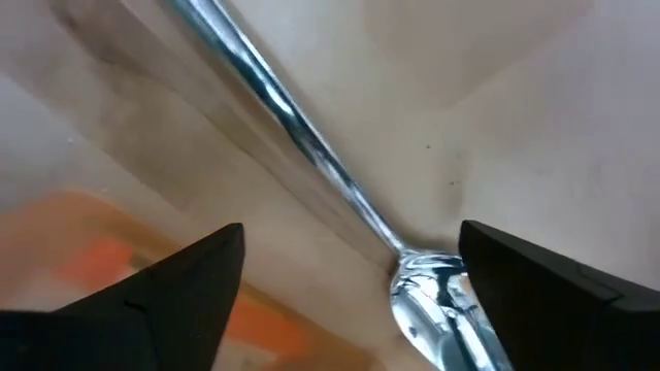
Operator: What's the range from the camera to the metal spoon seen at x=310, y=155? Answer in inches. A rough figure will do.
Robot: 4
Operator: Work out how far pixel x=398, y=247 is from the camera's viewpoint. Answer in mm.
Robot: 121
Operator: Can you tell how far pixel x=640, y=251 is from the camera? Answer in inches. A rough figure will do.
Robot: 5
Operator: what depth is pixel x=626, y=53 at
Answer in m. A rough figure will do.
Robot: 0.08
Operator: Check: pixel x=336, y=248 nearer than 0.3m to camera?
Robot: yes
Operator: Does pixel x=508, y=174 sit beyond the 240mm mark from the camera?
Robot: no
